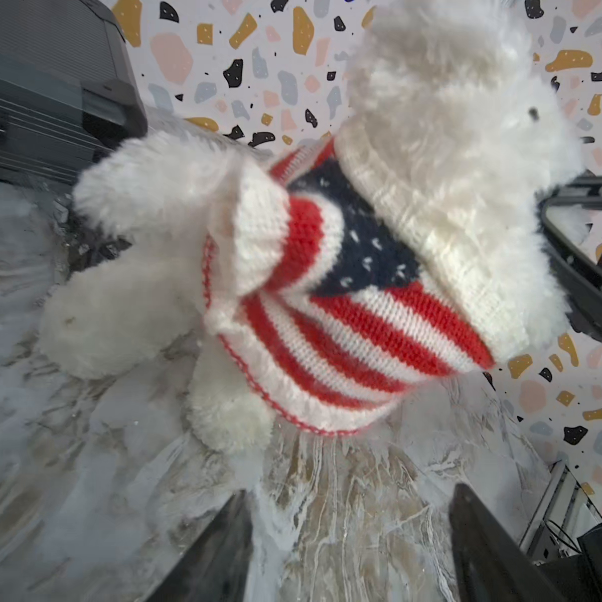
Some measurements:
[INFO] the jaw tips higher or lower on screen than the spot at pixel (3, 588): Higher
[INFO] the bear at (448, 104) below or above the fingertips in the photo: Above
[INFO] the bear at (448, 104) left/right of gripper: Right
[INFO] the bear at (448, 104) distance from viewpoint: 4 inches
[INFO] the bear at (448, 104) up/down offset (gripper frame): Up: 4 inches
